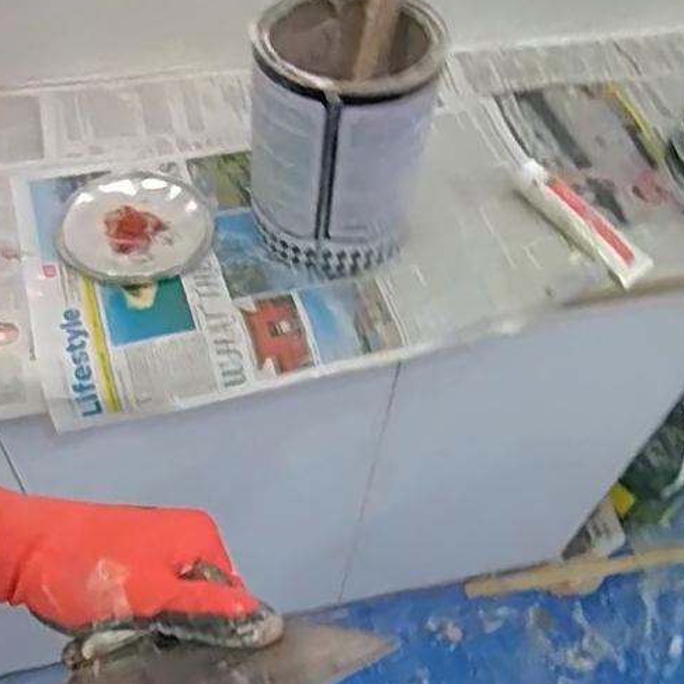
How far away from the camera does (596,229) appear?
2.788 ft

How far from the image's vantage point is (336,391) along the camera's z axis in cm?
86.5

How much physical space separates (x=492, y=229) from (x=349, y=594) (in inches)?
30.79

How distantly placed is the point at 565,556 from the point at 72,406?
116.8 cm

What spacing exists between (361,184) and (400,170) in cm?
3.6

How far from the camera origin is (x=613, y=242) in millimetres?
841

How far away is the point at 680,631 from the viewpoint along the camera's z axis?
5.056 ft

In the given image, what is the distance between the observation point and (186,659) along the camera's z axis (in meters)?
0.340

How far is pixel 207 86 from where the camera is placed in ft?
3.168

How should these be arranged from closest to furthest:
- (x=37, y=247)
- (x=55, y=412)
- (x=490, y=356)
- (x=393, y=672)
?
1. (x=55, y=412)
2. (x=37, y=247)
3. (x=490, y=356)
4. (x=393, y=672)

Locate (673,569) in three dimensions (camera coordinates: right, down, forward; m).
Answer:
(0.649, 0.449, 1.604)

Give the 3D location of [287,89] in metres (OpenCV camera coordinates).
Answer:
(-0.045, -0.204, 0.665)

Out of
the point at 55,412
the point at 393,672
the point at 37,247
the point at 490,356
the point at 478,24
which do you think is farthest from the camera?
the point at 393,672

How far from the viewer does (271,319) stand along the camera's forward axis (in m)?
0.749

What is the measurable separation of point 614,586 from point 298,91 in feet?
4.148

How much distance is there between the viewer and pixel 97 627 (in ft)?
1.162

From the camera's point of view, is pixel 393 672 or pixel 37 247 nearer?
pixel 37 247

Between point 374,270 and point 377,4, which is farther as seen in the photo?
point 374,270

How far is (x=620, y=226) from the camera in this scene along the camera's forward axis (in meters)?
0.869

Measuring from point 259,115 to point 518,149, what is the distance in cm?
37.2

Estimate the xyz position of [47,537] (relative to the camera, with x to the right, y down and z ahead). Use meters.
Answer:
(-0.138, 0.091, 0.361)

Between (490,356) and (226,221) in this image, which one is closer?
(226,221)

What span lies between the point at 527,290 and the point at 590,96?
341 mm
